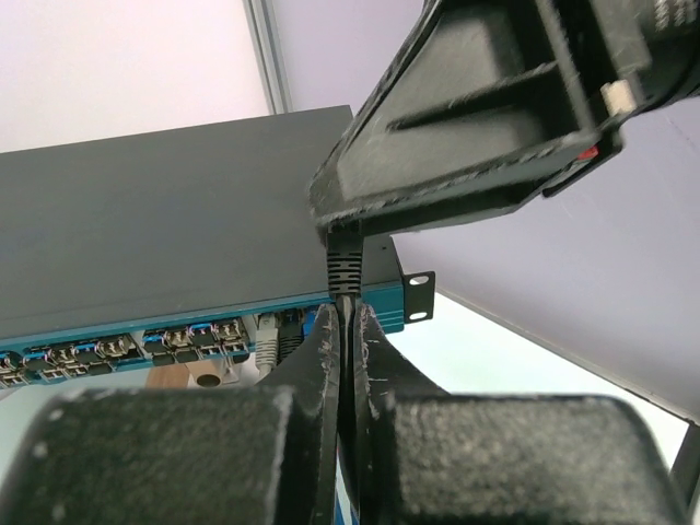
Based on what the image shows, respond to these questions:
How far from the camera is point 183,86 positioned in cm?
62.7

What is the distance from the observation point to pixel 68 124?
1.786 feet

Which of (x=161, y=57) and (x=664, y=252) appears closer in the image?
(x=664, y=252)

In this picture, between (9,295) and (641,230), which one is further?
(641,230)

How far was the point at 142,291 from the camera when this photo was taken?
0.27 metres

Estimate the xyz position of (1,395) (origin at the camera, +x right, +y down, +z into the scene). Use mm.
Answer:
(-505, 185, 607)

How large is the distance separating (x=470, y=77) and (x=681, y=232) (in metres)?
0.41

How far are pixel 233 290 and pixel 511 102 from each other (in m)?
0.19

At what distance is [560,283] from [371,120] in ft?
1.63

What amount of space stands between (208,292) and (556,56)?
21.7 cm

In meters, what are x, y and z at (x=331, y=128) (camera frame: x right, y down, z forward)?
(-0.022, -0.138, 0.427)

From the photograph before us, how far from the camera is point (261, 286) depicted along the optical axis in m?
0.26

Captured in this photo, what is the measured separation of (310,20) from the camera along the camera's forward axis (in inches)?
23.76

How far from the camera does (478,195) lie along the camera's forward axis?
16.1 cm

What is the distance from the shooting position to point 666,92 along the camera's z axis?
14.9 centimetres

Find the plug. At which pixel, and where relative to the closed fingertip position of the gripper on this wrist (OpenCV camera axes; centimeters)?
(343, 263), offset (-0.2, -1.9, 0.8)

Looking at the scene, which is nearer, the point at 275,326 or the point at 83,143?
the point at 275,326

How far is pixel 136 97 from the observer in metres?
0.59
